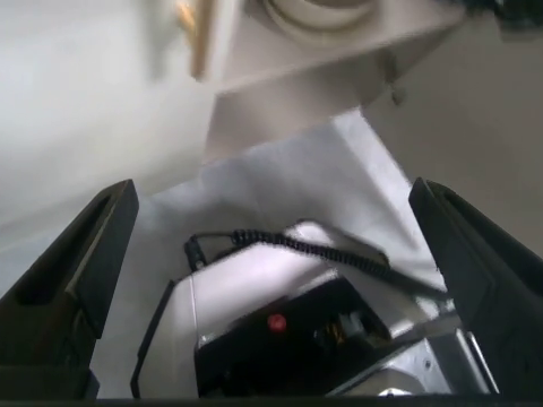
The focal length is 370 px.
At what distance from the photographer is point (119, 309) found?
2.285 feet

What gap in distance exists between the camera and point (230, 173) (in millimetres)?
801

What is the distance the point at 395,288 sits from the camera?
2.043 ft

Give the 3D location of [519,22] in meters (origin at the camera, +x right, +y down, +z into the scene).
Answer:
(0.292, -0.215, 0.449)

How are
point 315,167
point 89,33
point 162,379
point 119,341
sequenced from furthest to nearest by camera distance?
1. point 315,167
2. point 119,341
3. point 162,379
4. point 89,33

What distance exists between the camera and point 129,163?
1.278ft

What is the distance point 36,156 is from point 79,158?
0.043 m

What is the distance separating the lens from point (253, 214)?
80.3cm

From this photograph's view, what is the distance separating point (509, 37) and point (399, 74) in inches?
7.49

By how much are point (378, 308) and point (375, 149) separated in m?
0.438

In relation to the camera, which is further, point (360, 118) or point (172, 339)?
point (360, 118)

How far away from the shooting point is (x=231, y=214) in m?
0.789

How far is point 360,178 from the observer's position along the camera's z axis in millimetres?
886

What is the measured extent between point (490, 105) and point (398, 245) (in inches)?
16.66

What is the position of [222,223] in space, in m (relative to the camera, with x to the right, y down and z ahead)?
(-0.107, 0.043, 0.780)

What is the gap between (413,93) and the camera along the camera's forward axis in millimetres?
638

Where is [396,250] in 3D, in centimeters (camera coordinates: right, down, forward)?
(29.1, 11.1, 88.0)

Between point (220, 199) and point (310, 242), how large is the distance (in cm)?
27.4

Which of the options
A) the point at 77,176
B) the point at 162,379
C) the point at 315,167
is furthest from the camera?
the point at 315,167

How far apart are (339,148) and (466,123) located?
1.084 feet

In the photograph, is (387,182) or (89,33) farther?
(387,182)

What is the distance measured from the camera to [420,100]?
63.2 centimetres

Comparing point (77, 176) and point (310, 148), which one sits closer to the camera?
point (77, 176)
